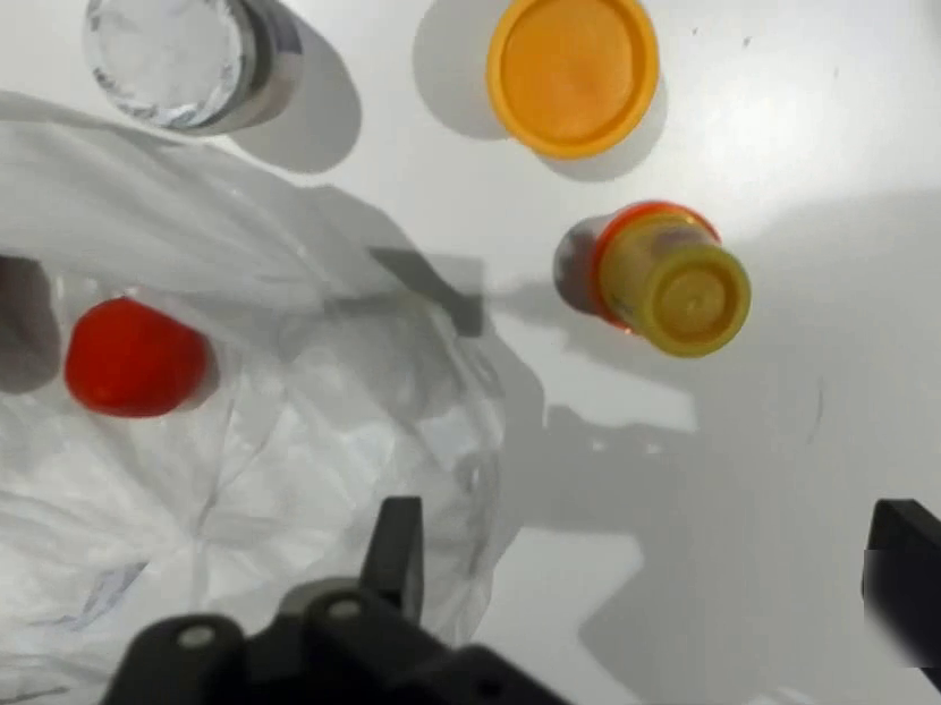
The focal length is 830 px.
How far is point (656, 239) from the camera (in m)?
0.28
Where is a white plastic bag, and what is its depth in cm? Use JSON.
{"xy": [1, 525], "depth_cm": 34.0}
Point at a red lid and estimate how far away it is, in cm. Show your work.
Position in the image: (137, 355)
Edge pixels: (111, 415), (157, 311)
Apparent size = √((157 − 111)² + (415 − 311)²) = 114 px
Actual size ≈ 3.9 cm
Depth = focal length × actual size ÷ apparent size = 830 × 3.9 ÷ 114 = 28.4 cm
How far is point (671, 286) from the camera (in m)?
0.27
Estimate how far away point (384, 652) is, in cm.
10.4
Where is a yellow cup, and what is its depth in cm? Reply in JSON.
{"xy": [666, 279], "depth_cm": 26.7}
